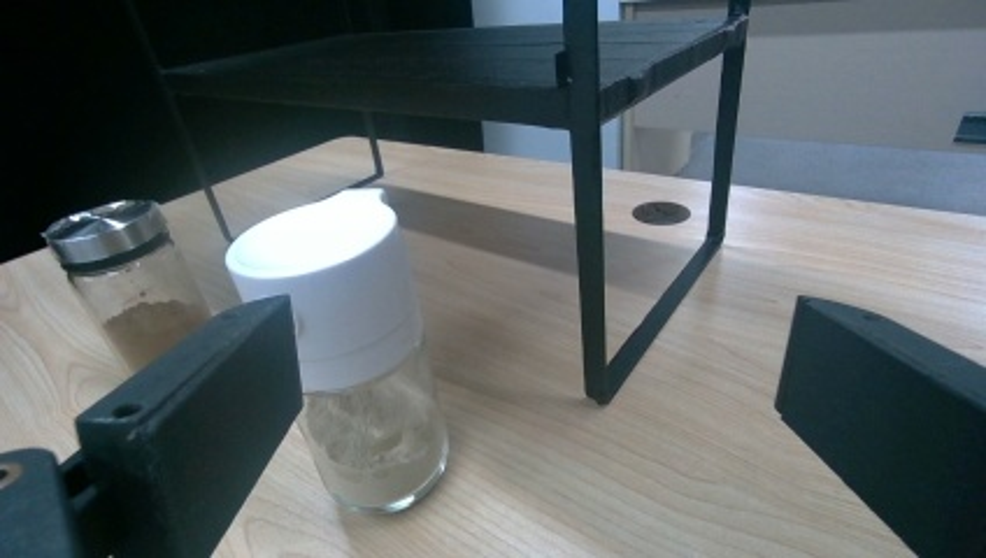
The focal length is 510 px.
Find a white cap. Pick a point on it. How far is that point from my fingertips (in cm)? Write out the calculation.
Where the fingertips would meet: at (531, 308), depth ≈ 11.2 cm
White cap: at (354, 373), depth ≈ 19.7 cm
Ahead = object depth - fingertip depth = 19.7 - 11.2 = 8.5 cm
Right of the fingertips ≈ -6.2 cm
Down from the fingertips ≈ 3.0 cm
Distance = √(ahead² + right² + down²) = √(8.5² + (-6.2)² + 3.0²) = 10.9 cm
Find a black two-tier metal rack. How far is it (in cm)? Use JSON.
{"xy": [594, 233], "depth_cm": 23.6}
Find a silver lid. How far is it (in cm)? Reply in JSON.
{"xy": [108, 233], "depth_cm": 29.3}
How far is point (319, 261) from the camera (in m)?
0.175
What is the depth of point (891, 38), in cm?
118.1
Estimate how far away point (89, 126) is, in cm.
90.4
